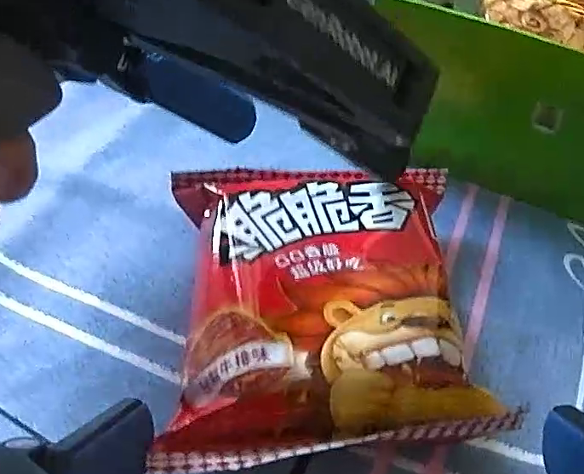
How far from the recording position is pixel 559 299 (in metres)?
0.19

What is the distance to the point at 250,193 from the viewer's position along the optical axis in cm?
16.6

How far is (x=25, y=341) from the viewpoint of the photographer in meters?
0.17

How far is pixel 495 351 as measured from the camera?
176 millimetres

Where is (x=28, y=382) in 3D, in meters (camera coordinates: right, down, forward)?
(-0.073, 0.039, 0.162)

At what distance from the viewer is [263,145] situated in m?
0.24

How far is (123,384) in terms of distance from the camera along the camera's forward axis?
0.537 feet

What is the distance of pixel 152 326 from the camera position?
0.586ft

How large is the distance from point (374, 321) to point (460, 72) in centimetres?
11.1

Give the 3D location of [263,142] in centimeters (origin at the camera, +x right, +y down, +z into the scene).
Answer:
(-1.1, -3.7, 24.6)

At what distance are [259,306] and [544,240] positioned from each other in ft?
0.41

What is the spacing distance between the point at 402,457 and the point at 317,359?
40 mm

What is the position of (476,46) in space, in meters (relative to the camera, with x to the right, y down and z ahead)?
(0.060, -0.064, 0.199)

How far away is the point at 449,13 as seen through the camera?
0.646 feet

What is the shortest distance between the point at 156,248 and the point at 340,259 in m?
0.08

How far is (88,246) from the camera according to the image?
20.1cm
